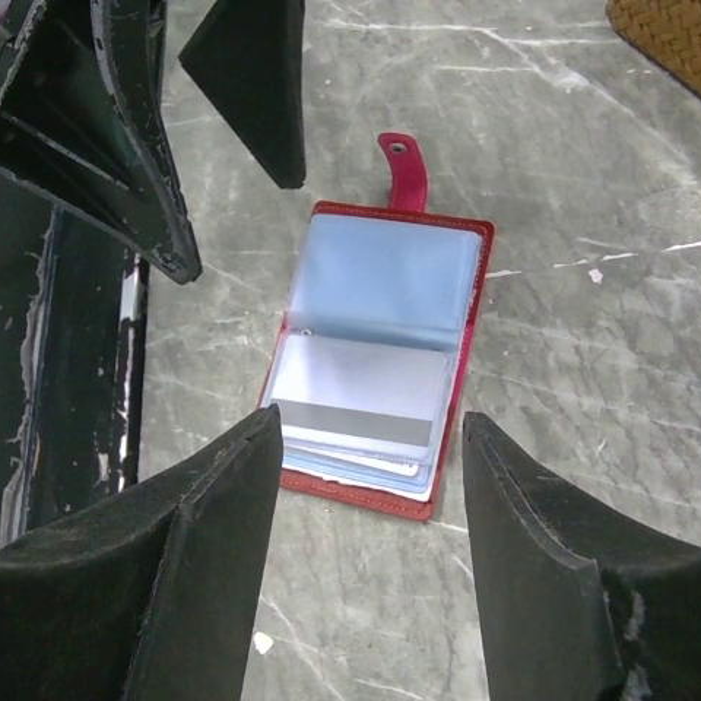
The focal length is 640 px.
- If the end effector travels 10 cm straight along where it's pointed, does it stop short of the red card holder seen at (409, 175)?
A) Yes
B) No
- A
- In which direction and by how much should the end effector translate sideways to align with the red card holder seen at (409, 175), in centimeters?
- 1.4 cm right
